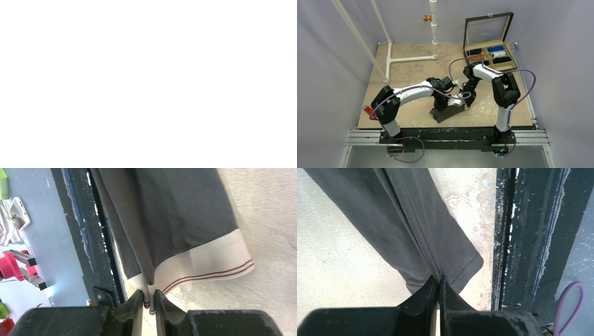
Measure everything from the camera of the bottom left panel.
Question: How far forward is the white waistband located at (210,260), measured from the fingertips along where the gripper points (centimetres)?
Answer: ~2.0 cm

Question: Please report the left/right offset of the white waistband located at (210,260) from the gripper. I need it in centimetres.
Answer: right 6.0 cm

